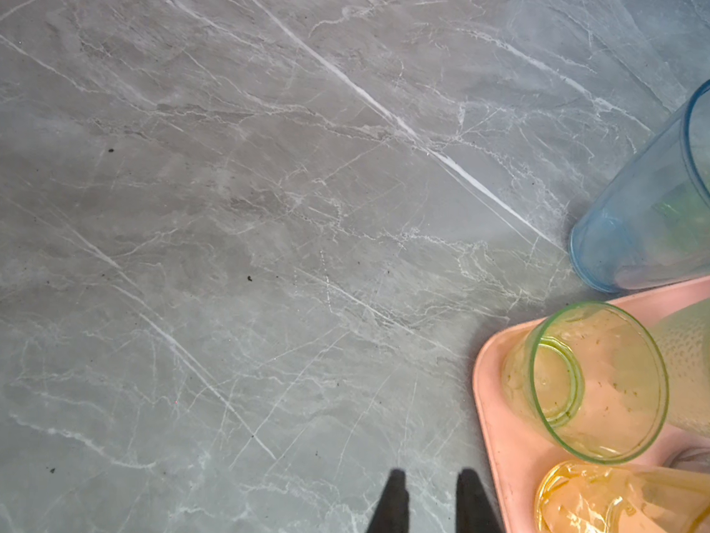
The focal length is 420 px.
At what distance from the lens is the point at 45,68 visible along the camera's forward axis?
0.338m

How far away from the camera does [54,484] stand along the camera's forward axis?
27.1 cm

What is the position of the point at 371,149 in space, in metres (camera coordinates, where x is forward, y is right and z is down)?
(0.315, 0.015, -0.082)

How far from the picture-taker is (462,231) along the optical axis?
29.7 centimetres

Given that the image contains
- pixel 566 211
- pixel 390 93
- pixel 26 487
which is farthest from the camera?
pixel 390 93

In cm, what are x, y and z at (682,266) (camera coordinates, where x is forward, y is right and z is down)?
(19.1, 17.1, 0.0)

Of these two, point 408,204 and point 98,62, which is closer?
point 408,204

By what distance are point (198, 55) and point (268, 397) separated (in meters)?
0.239

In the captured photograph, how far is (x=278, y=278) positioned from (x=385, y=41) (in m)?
0.198

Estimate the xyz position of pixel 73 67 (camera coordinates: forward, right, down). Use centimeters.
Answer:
(33.7, -19.2, -13.2)

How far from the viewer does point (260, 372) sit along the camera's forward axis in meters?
0.279

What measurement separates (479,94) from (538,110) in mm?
51

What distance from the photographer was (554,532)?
21.3 centimetres

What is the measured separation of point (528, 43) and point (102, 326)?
14.54 inches

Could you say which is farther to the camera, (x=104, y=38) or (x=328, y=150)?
(x=104, y=38)

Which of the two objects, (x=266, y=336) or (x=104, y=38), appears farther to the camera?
(x=104, y=38)

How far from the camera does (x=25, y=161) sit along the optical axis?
0.320 m

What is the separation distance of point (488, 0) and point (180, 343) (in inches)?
13.69

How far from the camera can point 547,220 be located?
0.972ft

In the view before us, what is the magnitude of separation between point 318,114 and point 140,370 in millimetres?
196

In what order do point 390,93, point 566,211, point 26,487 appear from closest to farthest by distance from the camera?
point 26,487 → point 566,211 → point 390,93

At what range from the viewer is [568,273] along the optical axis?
0.938 ft

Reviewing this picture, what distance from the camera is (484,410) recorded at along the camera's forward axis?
261mm
